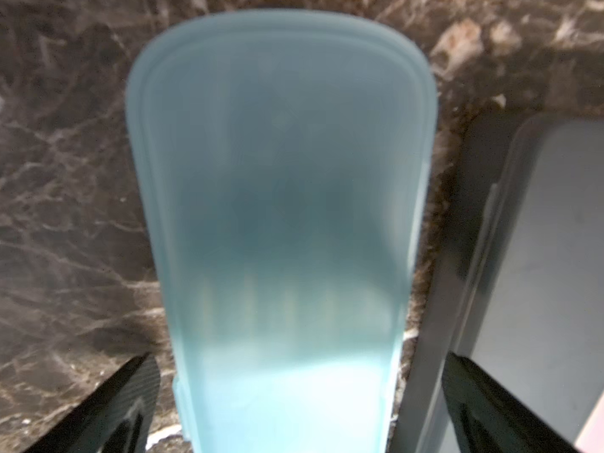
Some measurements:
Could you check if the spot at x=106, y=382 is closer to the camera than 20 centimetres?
yep
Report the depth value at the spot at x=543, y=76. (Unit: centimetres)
8.9 centimetres.
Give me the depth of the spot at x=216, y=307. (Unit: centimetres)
Looks like 9.3 centimetres.
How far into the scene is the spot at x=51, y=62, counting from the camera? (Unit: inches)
I'd estimate 2.7 inches.
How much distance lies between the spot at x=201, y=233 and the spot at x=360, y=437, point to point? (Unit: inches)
About 4.2 inches, straight-line.
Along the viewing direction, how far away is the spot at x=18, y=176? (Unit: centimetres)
Depth: 7.8 centimetres.
